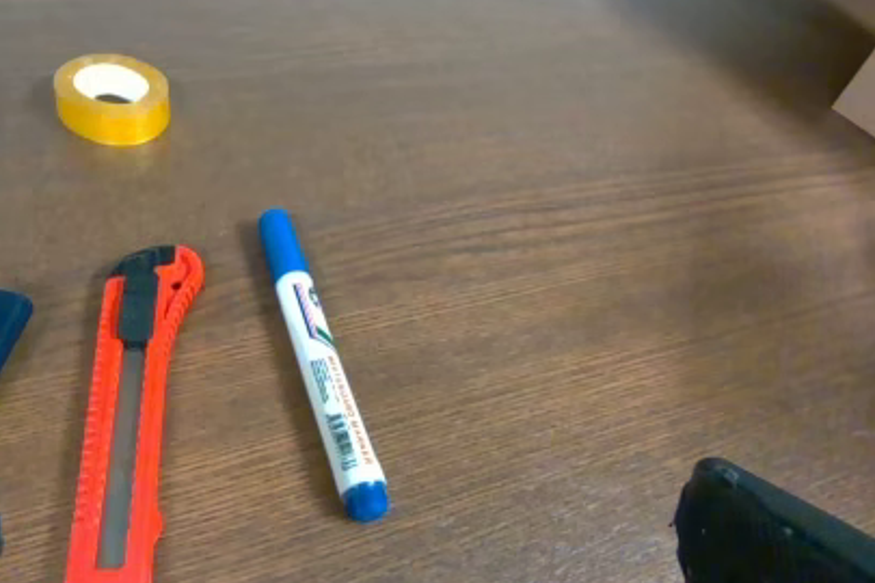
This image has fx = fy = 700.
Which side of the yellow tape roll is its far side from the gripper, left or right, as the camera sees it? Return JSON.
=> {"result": "left"}
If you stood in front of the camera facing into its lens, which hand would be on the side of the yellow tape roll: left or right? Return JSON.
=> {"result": "right"}
